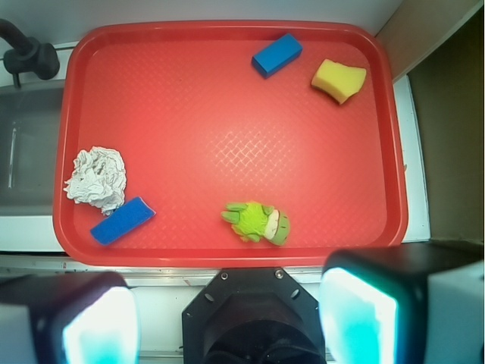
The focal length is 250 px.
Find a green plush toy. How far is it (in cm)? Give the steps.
Location: (258, 221)
Edges: (223, 218), (290, 226)
Apparent span = sqrt((290 - 223)**2 + (226 - 218)**2) = 67 px
Physical span ~ 7.7 cm
Distance from the camera = focal length * physical span / apparent span = 250 * 7.7 / 67 = 28.7 cm
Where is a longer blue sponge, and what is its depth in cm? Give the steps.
Location: (123, 221)
Edges: (95, 239), (147, 204)
Apparent span = sqrt((147 - 95)**2 + (239 - 204)**2) = 63 px
Physical span ~ 7.3 cm
Distance from the camera = focal length * physical span / apparent span = 250 * 7.3 / 63 = 29.0 cm
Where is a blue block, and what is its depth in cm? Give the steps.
Location: (278, 54)
Edges: (256, 69), (298, 41)
Apparent span = sqrt((298 - 256)**2 + (69 - 41)**2) = 50 px
Physical span ~ 6.7 cm
Distance from the camera = focal length * physical span / apparent span = 250 * 6.7 / 50 = 33.5 cm
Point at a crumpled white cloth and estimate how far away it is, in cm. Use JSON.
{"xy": [96, 177], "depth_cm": 28.2}
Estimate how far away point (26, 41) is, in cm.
28.0
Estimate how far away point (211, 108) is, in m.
0.32
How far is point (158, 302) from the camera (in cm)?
29.7
